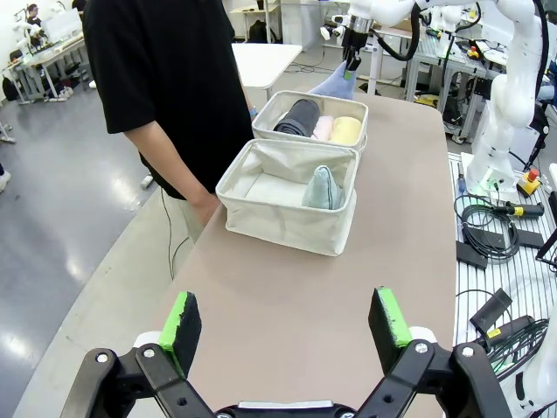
Which is at a greater distance from the camera, the yellow roll at (346, 129) or point (233, 204)? Answer in JSON.
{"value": "yellow roll at (346, 129)"}
How far away does point (12, 210) sit from the point where this was shot? Use inches. Answer in JSON.
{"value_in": 84.8}
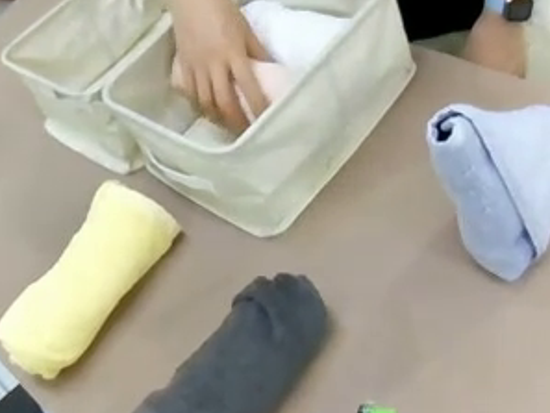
Which is at a greater distance from the camera, the dark grey roll at (230, 380) or the yellow roll at (87, 276)? Answer in JSON.
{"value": "yellow roll"}
How far away does point (99, 330) sit from the point where this was shot? Use inches. Answer in JSON.
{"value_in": 26.9}
